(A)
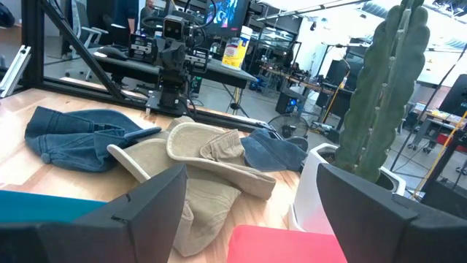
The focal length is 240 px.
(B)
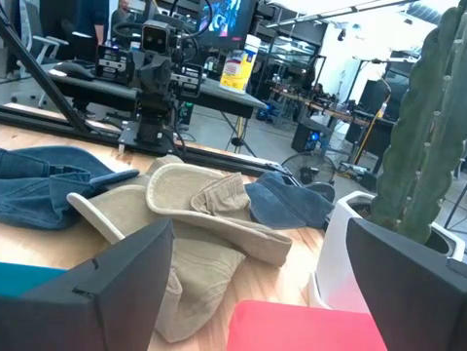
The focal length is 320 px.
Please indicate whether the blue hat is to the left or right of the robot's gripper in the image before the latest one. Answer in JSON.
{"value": "left"}
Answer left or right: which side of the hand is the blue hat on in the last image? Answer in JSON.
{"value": "left"}
